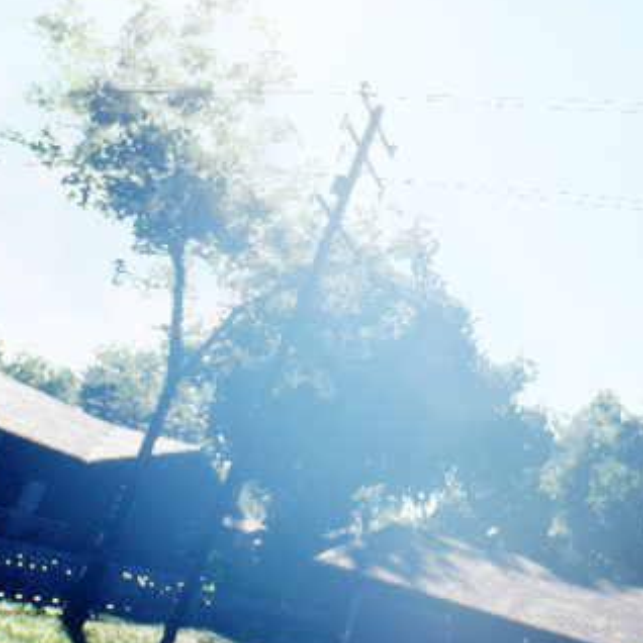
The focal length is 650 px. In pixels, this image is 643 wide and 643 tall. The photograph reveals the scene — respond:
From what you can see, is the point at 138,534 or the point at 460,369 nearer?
the point at 138,534

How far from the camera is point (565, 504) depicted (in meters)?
56.3

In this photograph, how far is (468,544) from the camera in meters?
25.8

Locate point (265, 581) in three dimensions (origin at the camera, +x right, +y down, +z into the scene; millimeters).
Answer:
(-3060, 16762, 44398)

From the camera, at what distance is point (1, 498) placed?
3035 cm

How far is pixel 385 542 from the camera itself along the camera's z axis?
24703 mm

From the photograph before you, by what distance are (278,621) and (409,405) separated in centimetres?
1814

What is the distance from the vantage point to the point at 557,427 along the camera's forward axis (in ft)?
250

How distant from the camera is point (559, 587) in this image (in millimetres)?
21958

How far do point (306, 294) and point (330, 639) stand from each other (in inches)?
579

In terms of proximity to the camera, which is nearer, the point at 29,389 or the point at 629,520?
the point at 29,389

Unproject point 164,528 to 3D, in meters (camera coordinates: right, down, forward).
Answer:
(-6.99, 9.76, 33.16)

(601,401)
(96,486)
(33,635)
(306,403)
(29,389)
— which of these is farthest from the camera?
(601,401)

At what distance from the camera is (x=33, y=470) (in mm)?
30362

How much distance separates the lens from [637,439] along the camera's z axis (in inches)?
2108

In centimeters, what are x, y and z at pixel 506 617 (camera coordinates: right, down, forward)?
(556, 867, 1892)

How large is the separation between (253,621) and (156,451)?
9.08 metres

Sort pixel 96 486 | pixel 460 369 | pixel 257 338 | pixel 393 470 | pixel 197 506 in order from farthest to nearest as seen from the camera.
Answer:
pixel 393 470
pixel 460 369
pixel 197 506
pixel 96 486
pixel 257 338

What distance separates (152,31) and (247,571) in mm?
34867

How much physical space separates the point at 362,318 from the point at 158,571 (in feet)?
76.6

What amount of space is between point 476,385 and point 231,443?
65.7 ft

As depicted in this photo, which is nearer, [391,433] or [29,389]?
[29,389]

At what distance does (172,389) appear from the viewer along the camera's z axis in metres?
22.5
